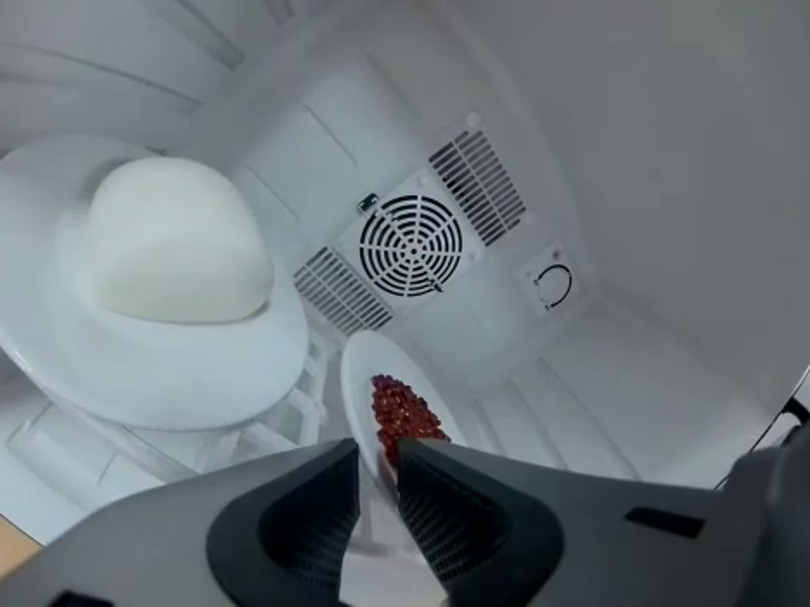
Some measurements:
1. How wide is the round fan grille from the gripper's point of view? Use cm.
7.6 centimetres.
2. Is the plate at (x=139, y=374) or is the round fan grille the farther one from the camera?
The round fan grille.
